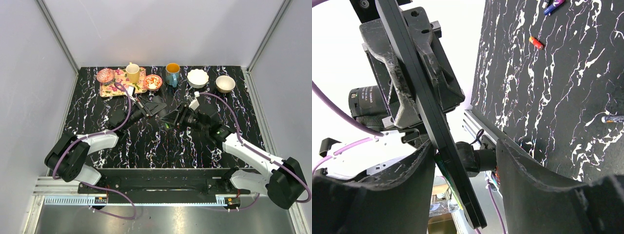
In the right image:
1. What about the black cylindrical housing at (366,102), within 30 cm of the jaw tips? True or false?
true
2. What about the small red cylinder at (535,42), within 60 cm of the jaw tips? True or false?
true
